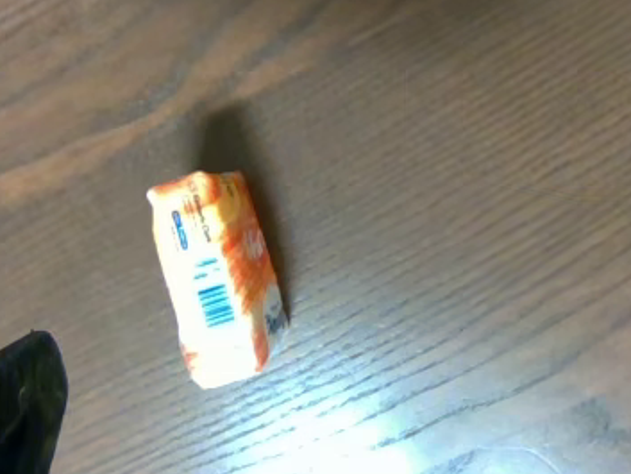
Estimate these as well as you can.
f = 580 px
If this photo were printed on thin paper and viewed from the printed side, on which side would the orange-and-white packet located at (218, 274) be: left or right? left
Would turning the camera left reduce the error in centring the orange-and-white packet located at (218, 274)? yes
